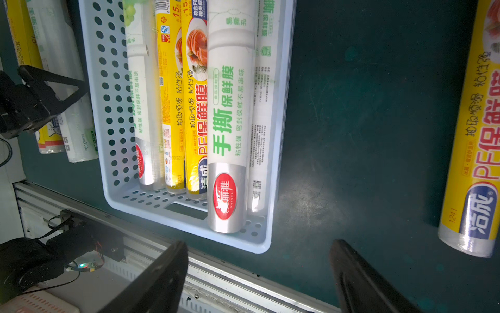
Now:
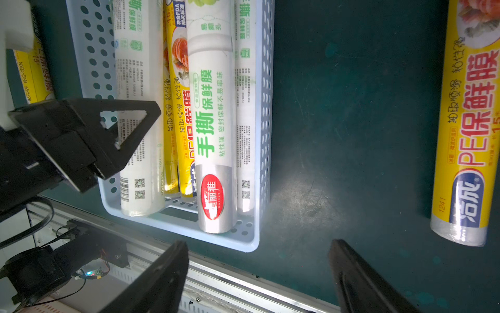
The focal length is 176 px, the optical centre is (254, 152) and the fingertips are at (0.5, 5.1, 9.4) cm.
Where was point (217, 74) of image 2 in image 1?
[239, 71]
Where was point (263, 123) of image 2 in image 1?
[280, 124]
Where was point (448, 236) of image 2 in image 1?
[456, 246]
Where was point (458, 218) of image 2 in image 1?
[468, 229]
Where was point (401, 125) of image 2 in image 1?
[416, 134]
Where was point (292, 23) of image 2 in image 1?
[312, 23]
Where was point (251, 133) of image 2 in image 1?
[266, 133]
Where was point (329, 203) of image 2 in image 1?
[338, 207]
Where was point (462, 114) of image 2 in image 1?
[482, 128]
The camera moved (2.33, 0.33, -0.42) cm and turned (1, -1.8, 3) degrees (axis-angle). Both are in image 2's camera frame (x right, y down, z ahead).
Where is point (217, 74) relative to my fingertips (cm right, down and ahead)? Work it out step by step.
Match in image 1: (239, 71)
Lens distortion: small
Corrected for the turn = (239, 71) rotated by (-1, 1.8, -3) degrees = (241, 76)
Disparity in x = 241 − 217 = 24 px
Pixels from centre = 241 − 254 = -13 px
Depth = (focal length × move right − pixels from centre × move ahead) ÷ disparity = (176 × 2.33 − (-13) × (-0.42)) ÷ 24 = (410.08 − 5.46) ÷ 24 = 404.62 ÷ 24 = 16.9 cm
Right of the camera ≈ -3.5 cm
Down from the camera ≈ -7.0 cm
Offset = (right, down, depth) − fingertips = (-3.5, -7.0, 16.9) − (0.5, 5.1, 9.4) = (-4.0, -12.1, 7.5) cm
Is that point where the fingertips would close? no
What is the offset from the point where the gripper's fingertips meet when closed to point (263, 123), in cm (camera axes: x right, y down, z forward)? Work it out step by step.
Match in image 1: (280, 124)
Lens distortion: small
Corrected for the turn = (280, 124) rotated by (-1, 1.8, -3) degrees = (284, 126)
Disparity in x = 284 − 263 = 21 px
Pixels from centre = 284 − 254 = 30 px
Depth = (focal length × move right − pixels from centre × move ahead) ÷ disparity = (176 × 2.33 − 30 × (-0.42)) ÷ 21 = (410.08 − (-12.6)) ÷ 21 = 422.68 ÷ 21 = 20.1 cm
Right of the camera ≈ 1.0 cm
Down from the camera ≈ -3.1 cm
Offset = (right, down, depth) − fingertips = (1.0, -3.1, 20.1) − (0.5, 5.1, 9.4) = (0.5, -8.2, 10.7) cm
Is that point where the fingertips would close? no
